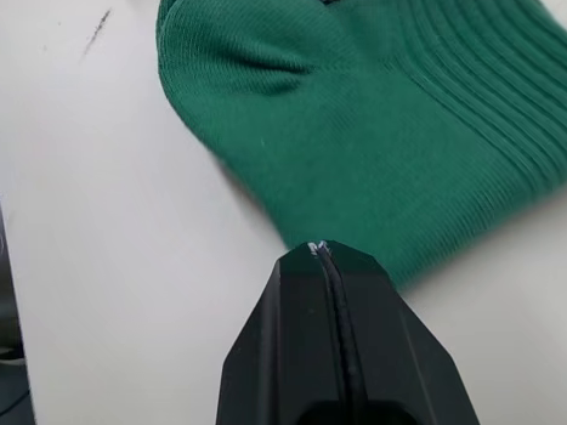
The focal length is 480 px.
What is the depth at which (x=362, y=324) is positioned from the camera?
6.7 centimetres

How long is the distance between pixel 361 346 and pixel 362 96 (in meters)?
0.088

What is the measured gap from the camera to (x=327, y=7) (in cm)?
14.7

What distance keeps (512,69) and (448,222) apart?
4.8cm

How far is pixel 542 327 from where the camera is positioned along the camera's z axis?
11.1 cm

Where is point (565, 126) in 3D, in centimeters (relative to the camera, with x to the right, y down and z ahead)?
(6.8, -2.1, 11.4)

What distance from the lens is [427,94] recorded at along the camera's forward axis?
5.20 inches

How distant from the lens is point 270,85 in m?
0.135

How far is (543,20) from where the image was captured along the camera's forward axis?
0.414 feet

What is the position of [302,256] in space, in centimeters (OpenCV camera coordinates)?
(0.3, 0.8, 8.6)

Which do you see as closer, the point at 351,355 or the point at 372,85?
the point at 351,355

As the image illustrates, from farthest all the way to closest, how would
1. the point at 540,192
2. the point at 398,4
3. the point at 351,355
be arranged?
the point at 398,4
the point at 540,192
the point at 351,355

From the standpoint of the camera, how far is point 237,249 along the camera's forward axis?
131mm

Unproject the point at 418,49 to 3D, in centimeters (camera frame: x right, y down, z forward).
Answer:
(3.9, -4.8, 13.9)

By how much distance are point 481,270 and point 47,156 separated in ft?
0.451

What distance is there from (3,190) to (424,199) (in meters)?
0.130

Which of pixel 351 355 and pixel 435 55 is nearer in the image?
pixel 351 355

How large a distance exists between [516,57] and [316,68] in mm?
54

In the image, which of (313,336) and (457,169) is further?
(457,169)

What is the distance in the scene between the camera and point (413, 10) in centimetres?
14.3

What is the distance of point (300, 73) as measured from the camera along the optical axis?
13.9 centimetres

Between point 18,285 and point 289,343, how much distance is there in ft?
0.343

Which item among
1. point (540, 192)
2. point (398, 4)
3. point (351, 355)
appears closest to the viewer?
point (351, 355)
